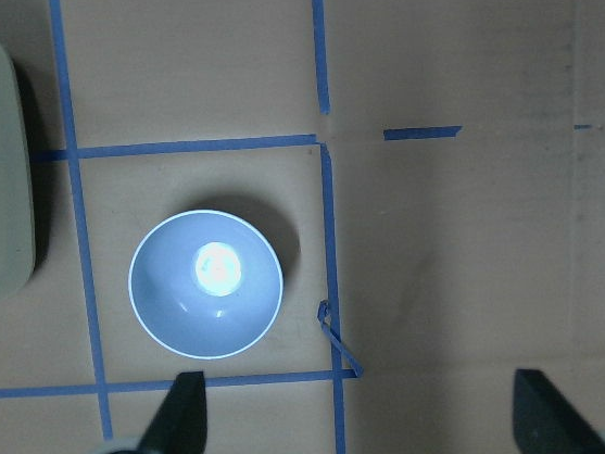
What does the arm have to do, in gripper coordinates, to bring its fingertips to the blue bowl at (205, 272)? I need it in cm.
left 12.8 / down 5.3 / forward 32.1
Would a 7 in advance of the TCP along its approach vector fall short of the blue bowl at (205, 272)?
yes
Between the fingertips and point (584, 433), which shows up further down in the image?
point (584, 433)
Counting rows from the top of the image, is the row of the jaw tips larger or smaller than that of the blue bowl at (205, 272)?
larger
